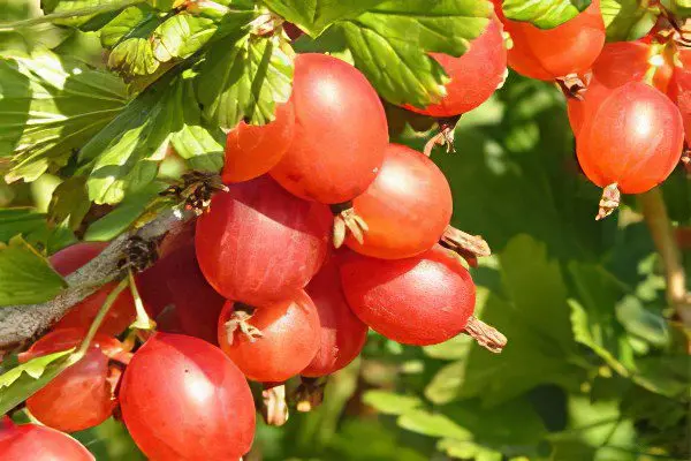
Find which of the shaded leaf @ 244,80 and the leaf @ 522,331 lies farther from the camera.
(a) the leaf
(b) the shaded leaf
(a) the leaf
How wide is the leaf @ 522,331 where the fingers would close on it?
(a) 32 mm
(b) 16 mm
(a) 32 mm
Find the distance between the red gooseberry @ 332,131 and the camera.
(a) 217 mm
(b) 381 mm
(a) 217 mm
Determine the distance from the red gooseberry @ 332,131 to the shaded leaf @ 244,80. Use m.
0.013 m
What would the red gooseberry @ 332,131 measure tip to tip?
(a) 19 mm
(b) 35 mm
(a) 19 mm
